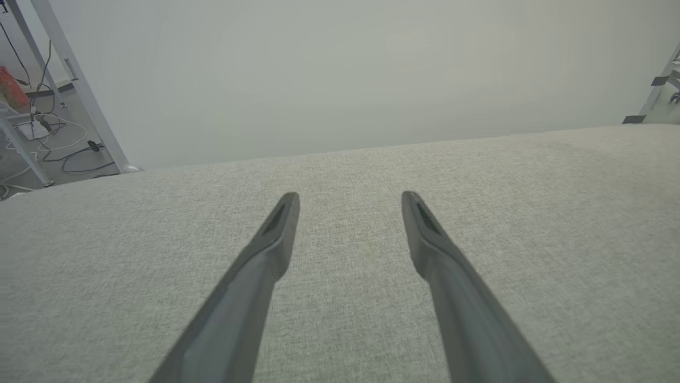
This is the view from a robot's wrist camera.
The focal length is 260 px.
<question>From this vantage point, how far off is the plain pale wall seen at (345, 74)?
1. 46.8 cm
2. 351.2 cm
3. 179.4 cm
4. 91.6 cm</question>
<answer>1. 46.8 cm</answer>
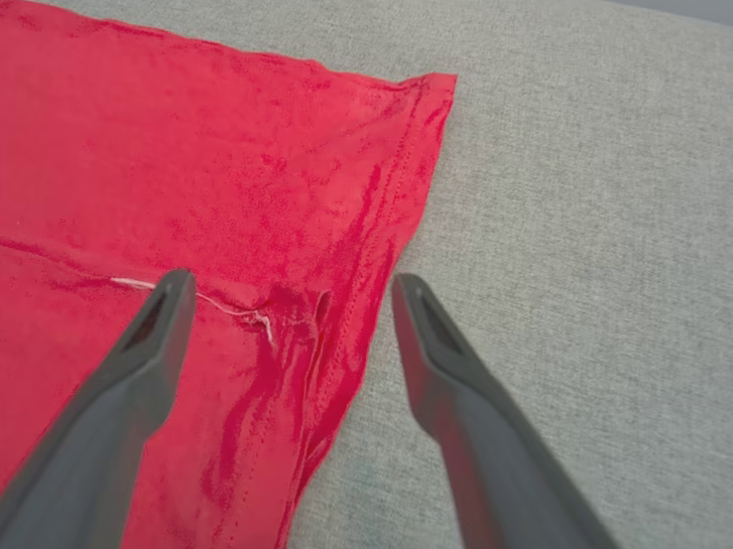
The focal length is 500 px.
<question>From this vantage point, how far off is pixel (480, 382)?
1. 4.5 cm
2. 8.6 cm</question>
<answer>2. 8.6 cm</answer>
